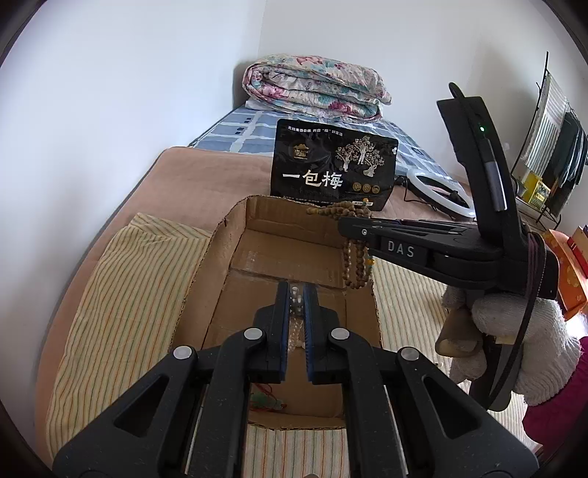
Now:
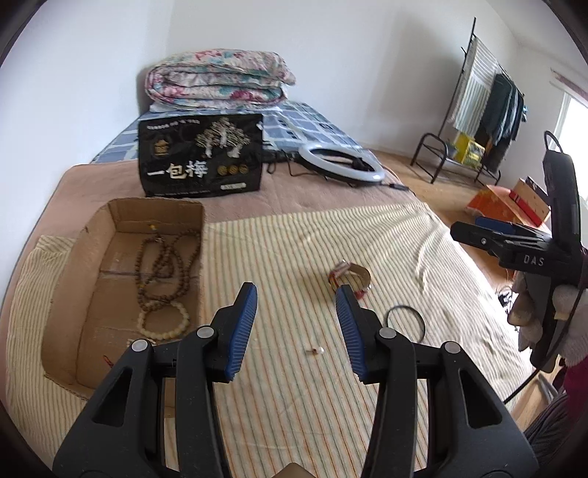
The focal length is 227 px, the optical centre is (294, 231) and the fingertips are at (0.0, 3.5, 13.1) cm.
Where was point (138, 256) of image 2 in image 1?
[276, 259]
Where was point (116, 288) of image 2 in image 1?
[252, 290]
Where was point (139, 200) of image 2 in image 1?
[284, 202]
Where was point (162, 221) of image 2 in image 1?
[305, 228]
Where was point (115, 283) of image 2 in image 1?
[251, 285]
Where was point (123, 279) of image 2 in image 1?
[261, 281]
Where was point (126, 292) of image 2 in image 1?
[266, 297]
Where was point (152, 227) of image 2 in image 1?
[292, 231]
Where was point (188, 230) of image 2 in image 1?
[331, 242]
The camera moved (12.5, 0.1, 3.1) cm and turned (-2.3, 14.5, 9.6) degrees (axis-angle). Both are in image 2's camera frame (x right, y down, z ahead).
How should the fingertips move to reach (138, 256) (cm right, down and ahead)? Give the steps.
In image 1: (276, 259)
Lens distortion: too large to triangulate
Depth ≈ 25.7 cm
Right of the camera ≈ -21.6 cm
Down from the camera ≈ 3.4 cm
Offset = (right, down, depth) - fingertips = (-21.6, 3.4, 25.7) - (0.0, 3.5, 13.1) = (-21.6, -0.1, 12.6) cm
If I closed now, would that point be between the fingertips? no
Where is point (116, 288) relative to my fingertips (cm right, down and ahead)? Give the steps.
In image 1: (252, 290)
Lens distortion: too large to triangulate
Depth ≈ 21.6 cm
Right of the camera ≈ -22.7 cm
Down from the camera ≈ 7.3 cm
Offset = (right, down, depth) - fingertips = (-22.7, 7.3, 21.6) - (0.0, 3.5, 13.1) = (-22.7, 3.8, 8.5) cm
If I closed now, would that point be between the fingertips? no
